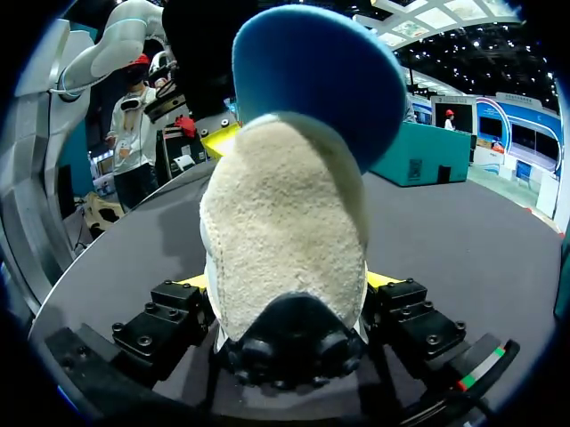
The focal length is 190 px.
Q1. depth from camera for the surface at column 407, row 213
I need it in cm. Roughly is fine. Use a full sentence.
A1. The surface at column 407, row 213 lies at roughly 25 cm from the camera.

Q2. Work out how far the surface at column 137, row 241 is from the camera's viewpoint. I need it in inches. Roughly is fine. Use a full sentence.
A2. Looking through the camera, the surface at column 137, row 241 is about 9 in away.

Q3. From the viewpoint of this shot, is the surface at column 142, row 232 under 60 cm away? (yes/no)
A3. yes

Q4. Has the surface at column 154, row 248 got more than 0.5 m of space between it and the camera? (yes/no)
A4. no

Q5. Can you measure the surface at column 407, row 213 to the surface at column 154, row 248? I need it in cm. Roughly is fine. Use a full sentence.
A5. From the surface at column 407, row 213 to the surface at column 154, row 248 it is 37 cm.

